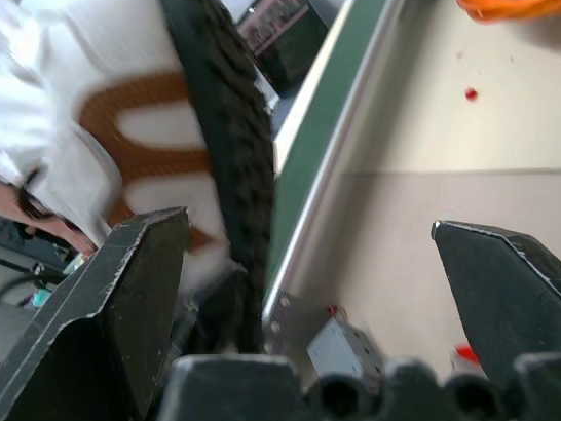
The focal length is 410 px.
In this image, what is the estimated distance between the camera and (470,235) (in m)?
0.086

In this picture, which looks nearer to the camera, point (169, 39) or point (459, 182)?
point (169, 39)

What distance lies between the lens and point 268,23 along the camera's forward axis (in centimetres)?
93.1

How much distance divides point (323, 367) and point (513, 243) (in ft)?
0.830

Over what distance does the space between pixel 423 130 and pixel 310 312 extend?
0.206 metres

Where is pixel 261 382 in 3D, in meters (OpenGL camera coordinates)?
(-0.002, -0.021, -0.048)

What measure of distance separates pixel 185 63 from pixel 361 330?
0.887 ft

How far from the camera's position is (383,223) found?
0.375m

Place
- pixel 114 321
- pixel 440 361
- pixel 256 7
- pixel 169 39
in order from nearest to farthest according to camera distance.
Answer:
pixel 114 321
pixel 169 39
pixel 440 361
pixel 256 7

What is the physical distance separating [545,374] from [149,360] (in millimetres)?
62

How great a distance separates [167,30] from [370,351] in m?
0.265

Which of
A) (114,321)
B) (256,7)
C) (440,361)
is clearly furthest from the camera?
(256,7)

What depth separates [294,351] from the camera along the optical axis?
0.348 metres

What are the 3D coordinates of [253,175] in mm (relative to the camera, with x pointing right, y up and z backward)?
(-10, 14, -156)

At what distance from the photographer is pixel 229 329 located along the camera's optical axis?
0.488 ft

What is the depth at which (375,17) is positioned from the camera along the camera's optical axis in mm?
442

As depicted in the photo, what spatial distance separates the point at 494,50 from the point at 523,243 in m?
0.358

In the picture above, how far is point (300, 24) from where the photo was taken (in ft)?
2.831

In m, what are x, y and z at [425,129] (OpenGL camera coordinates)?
(0.143, 0.079, -0.391)

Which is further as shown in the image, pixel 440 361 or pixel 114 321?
pixel 440 361

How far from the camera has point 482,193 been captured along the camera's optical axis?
0.984 ft

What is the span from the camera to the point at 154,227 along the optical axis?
79 mm

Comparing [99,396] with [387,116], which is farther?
[387,116]
